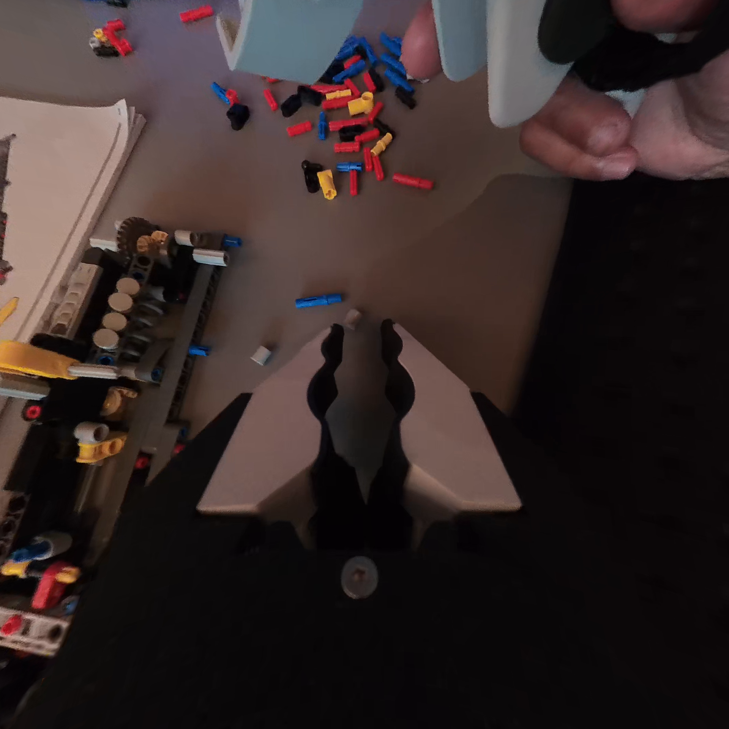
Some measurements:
closest to cam between the surface at column 354, row 67 and the surface at column 684, row 5?
1: the surface at column 684, row 5
2: the surface at column 354, row 67
=> 1
closest to cam between the surface at column 48, row 166 and the surface at column 164, row 330?
1: the surface at column 164, row 330
2: the surface at column 48, row 166
=> 1
closest to cam between the surface at column 690, row 501 and the surface at column 146, row 718?
1: the surface at column 146, row 718
2: the surface at column 690, row 501
=> 1
What's the spatial distance between the surface at column 690, row 501 and the surface at column 146, row 718?
1: 16.5 cm
2: 4.2 cm
3: 32.7 cm
4: 8.3 cm
=> 1
I'd like to know the distance between the surface at column 684, row 5 and the surface at column 148, row 340.
1: 20.4 cm
2: 86.9 cm
3: 42.1 cm
4: 9.9 cm
=> 1
Say the depth of the surface at column 148, row 340.
1: 24.1 cm
2: 14.9 cm
3: 39.0 cm
=> 2
Can you estimate how far the surface at column 48, row 166 is from the surface at column 354, row 67?
1: 6.2 cm
2: 11.3 cm
3: 3.4 cm
4: 20.5 cm
=> 4
